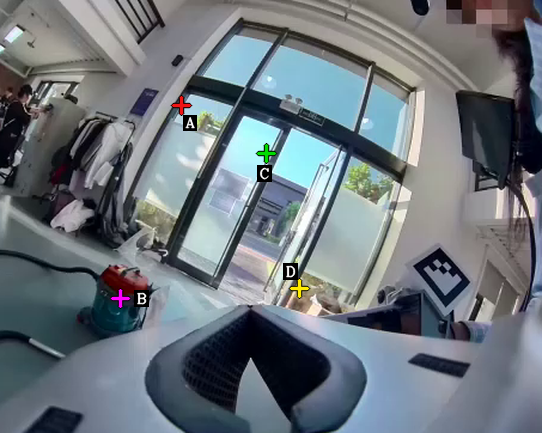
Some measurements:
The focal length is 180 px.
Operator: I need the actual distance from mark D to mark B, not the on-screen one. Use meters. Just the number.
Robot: 2.07
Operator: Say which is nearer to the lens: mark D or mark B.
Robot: mark B
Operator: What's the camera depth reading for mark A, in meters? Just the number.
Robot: 2.32
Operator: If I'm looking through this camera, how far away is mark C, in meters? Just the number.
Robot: 2.35
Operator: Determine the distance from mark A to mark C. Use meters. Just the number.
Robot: 1.57
